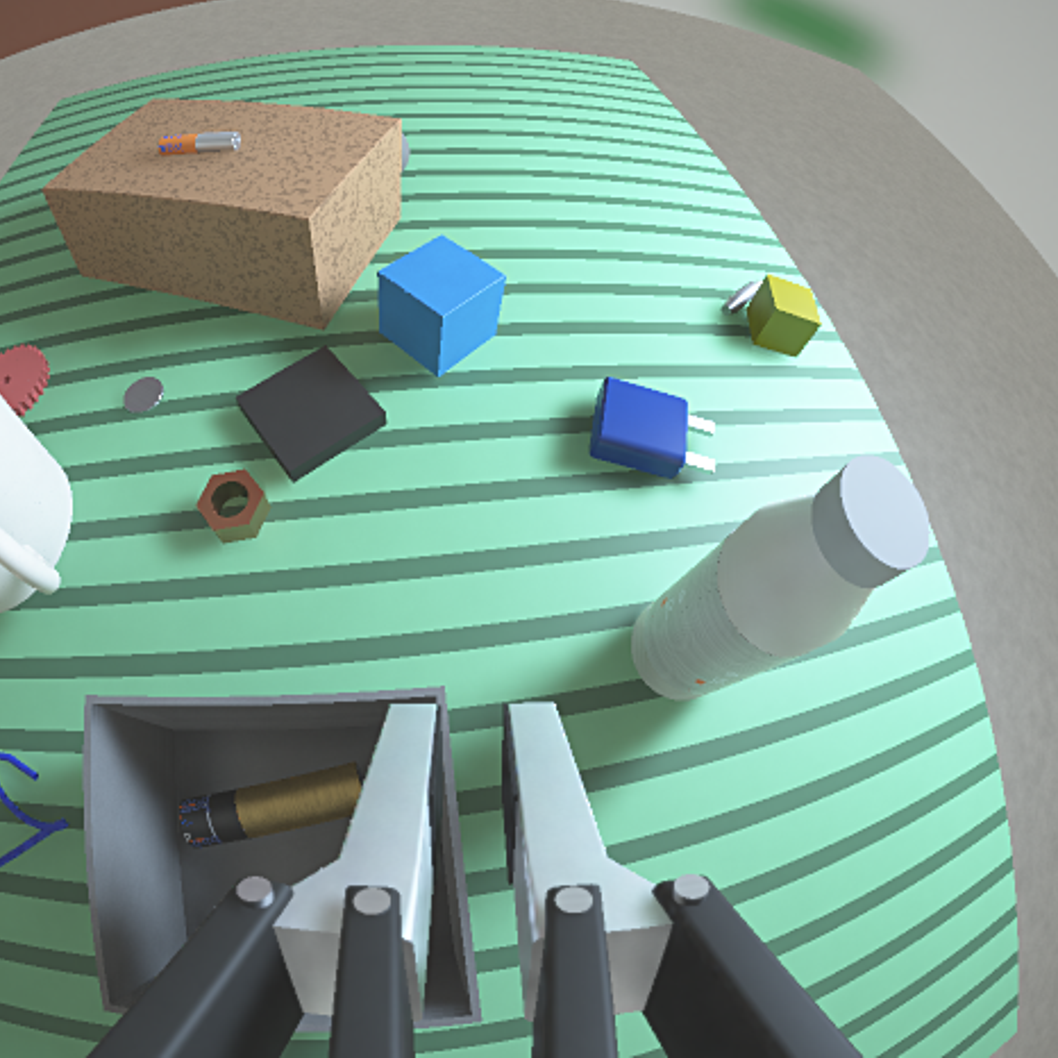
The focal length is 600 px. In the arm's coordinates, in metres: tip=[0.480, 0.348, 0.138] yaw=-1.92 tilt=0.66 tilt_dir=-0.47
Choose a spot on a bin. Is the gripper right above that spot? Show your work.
Bin: pixel (185, 882)
Going straight down, the gripper lands at: (447, 763)
Error right in the image ≈ -0.096 m
Error up in the image ≈ -0.053 m
Image right, in the arm's axes = (cos(yaw), sin(yaw)) = (cos(-1.92), sin(-1.92)) = (-0.342, -0.940)
Image up, in the arm's axes = (-sin(yaw), cos(yaw)) = (0.940, -0.342)
Move = error right × image right + error up × image up = -0.096 × (-0.342, -0.940) + (-0.053) × (0.940, -0.342) = (-0.017, 0.108) m
New position = tip + move = (0.480, 0.348) + (-0.017, 0.108) = (0.463, 0.456) m
Length of the move = √((-0.017)² + 0.108²) = 0.109 m
Lined up (within 0.02 m)? 0.109 ≥ 0.02, so no
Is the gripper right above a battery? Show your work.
Battery: pixel (271, 807)
Going straight down, the gripper lands at: (447, 763)
Error right in the image ≈ -0.059 m
Error up in the image ≈ -0.018 m
Image right, in the arm's axes = (cos(yaw), sin(yaw)) = (cos(-1.92), sin(-1.92)) = (-0.342, -0.940)
Image up, in the arm's axes = (-sin(yaw), cos(yaw)) = (0.940, -0.342)
Move = error right × image right + error up × image up = -0.059 × (-0.342, -0.940) + (-0.018) × (0.940, -0.342) = (0.003, 0.062) m
New position = tip + move = (0.480, 0.348) + (0.003, 0.062) = (0.483, 0.410) m
Length of the move = √(0.003² + 0.062²) = 0.062 m
Lined up (within 0.02 m)? 0.062 ≥ 0.02, so no
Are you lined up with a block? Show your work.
Block: pixel (439, 303)
Going straight down, the gripper lands at: (447, 763)
Error right in the image ≈ -0.008 m
Error up in the image ≈ 0.181 m
Image right, in the arm's axes = (cos(yaw), sin(yaw)) = (cos(-1.92), sin(-1.92)) = (-0.342, -0.940)
Image up, in the arm's axes = (-sin(yaw), cos(yaw)) = (0.940, -0.342)
Move = error right × image right + error up × image up = -0.008 × (-0.342, -0.940) + 0.181 × (0.940, -0.342) = (0.173, -0.054) m
New position = tip + move = (0.480, 0.348) + (0.173, -0.054) = (0.653, 0.294) m
Length of the move = √(0.173² + (-0.054)²) = 0.181 m
Lined up (within 0.02 m)? 0.181 ≥ 0.02, so no
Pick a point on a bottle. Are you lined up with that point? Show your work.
Bottle: pixel (782, 582)
Going straight down, the gripper lands at: (447, 763)
Error right in the image ≈ 0.079 m
Error up in the image ≈ 0.036 m
Image right, in the arm's axes = (cos(yaw), sin(yaw)) = (cos(-1.92), sin(-1.92)) = (-0.342, -0.940)
Image up, in the arm's axes = (-sin(yaw), cos(yaw)) = (0.940, -0.342)
Move = error right × image right + error up × image up = 0.079 × (-0.342, -0.940) + 0.036 × (0.940, -0.342) = (0.007, -0.087) m
New position = tip + move = (0.480, 0.348) + (0.007, -0.087) = (0.487, 0.261) m
Length of the move = √(0.007² + (-0.087)²) = 0.087 m
Lined up (within 0.02 m)? 0.087 ≥ 0.02, so no
